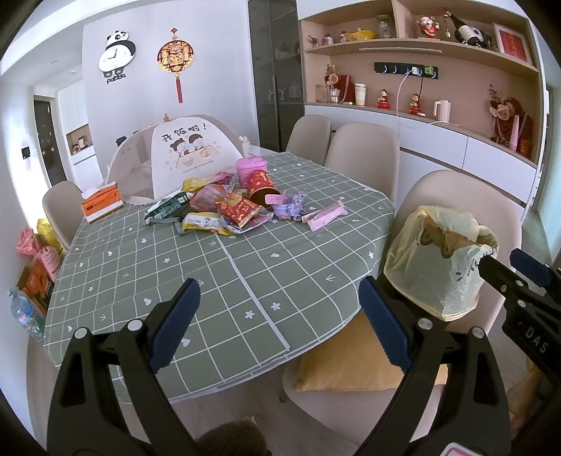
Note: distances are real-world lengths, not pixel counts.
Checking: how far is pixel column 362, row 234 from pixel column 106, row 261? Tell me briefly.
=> They're about 57.7 centimetres apart.
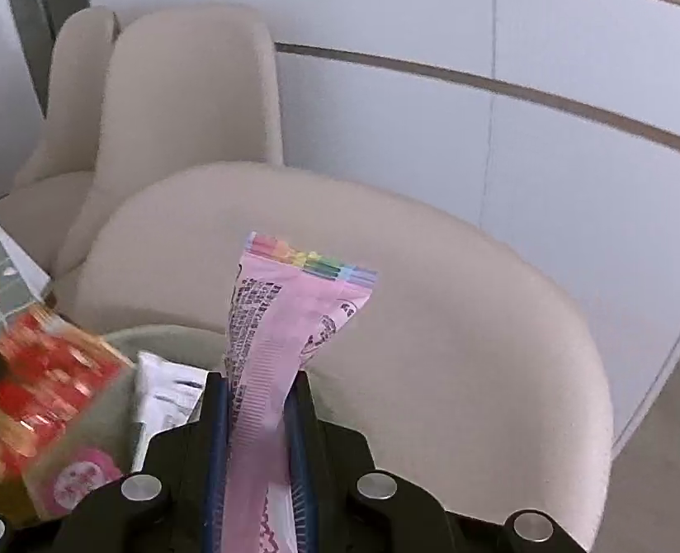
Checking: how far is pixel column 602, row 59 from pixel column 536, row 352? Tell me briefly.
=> They're about 57.3 centimetres apart.
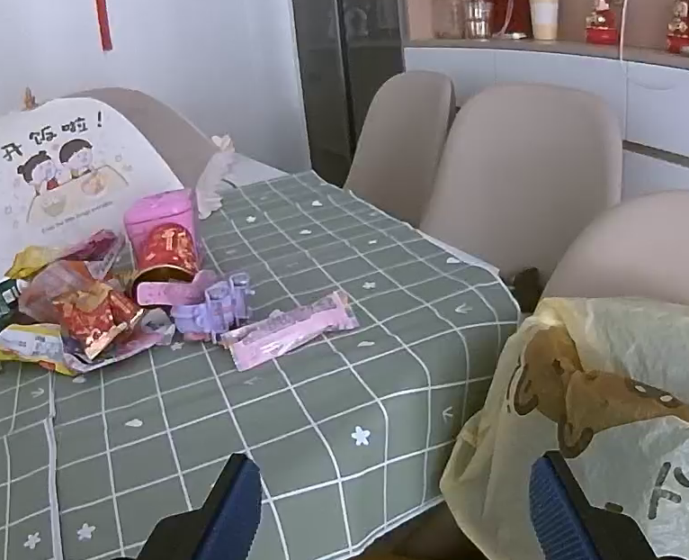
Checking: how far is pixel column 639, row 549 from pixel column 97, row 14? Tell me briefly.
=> They're about 243.8 centimetres apart.
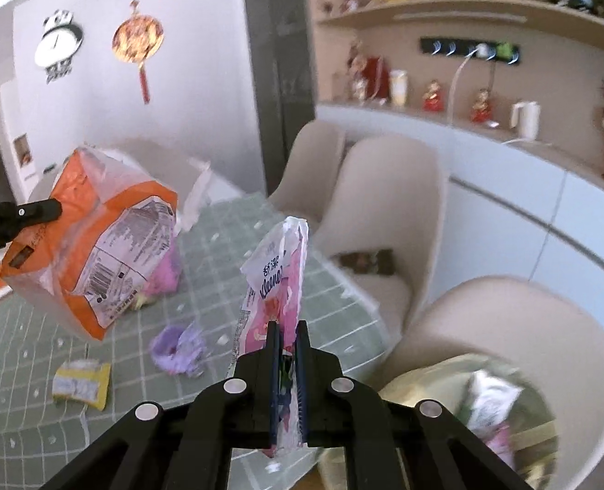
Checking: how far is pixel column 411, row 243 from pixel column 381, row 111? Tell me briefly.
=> They're about 57.6 centimetres apart.
